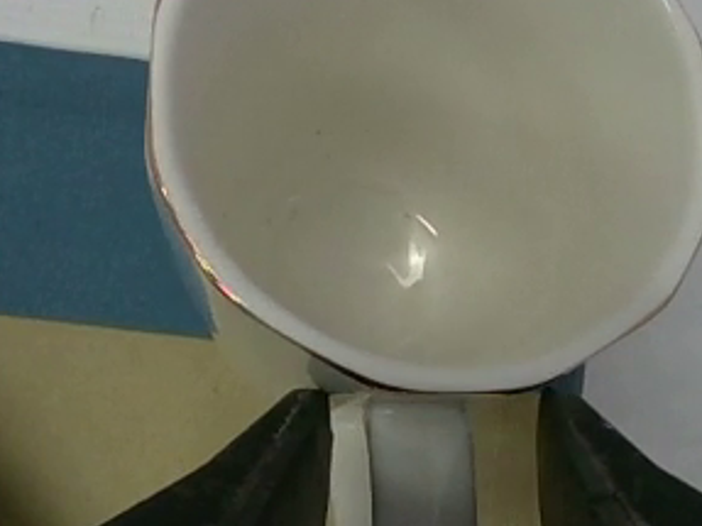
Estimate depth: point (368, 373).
12.5 cm.
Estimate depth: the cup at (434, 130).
16.8 cm.
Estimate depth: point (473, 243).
17.5 cm.
